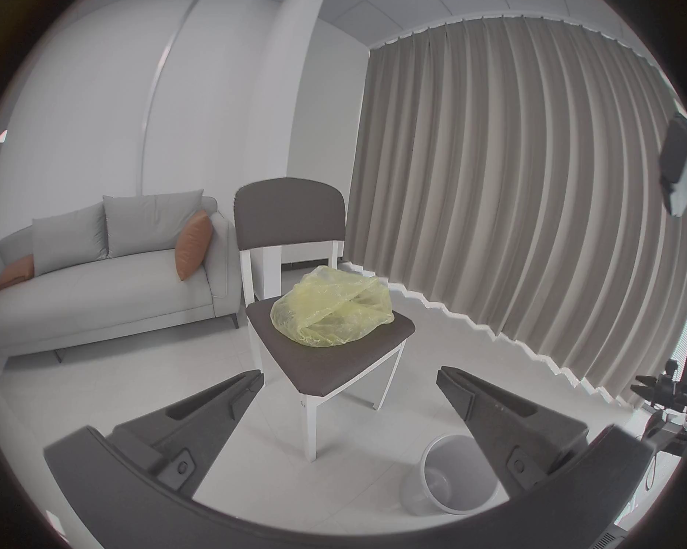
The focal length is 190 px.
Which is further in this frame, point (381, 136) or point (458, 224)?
point (381, 136)

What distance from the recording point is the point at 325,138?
5.919ft

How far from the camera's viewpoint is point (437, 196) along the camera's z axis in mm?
1529

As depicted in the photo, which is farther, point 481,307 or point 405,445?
point 481,307

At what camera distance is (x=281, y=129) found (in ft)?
2.987

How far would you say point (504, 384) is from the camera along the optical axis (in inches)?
32.98

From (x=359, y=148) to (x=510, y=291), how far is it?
221.1 cm

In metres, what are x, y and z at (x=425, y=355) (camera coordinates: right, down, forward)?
(0.530, 0.523, 1.117)

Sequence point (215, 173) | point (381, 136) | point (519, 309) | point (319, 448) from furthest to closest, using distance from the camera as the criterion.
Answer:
point (381, 136)
point (215, 173)
point (519, 309)
point (319, 448)

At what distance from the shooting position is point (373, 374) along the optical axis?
92.3 cm

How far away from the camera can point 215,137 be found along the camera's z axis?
115.7cm

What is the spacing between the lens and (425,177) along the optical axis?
1623 mm

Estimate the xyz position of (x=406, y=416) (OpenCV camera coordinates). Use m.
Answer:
(0.274, 0.616, 0.681)

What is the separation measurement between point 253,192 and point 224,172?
1223mm

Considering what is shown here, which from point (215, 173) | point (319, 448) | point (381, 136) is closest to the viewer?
point (319, 448)

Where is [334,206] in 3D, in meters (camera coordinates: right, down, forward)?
(-0.033, -0.260, 0.702)

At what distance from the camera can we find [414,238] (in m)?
1.791

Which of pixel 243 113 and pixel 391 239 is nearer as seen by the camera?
pixel 243 113

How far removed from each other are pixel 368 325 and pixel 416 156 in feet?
5.877

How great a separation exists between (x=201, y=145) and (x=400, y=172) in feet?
5.996

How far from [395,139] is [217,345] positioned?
7.890 feet

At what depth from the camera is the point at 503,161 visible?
108.1 cm

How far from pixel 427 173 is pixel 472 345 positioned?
155.6 cm
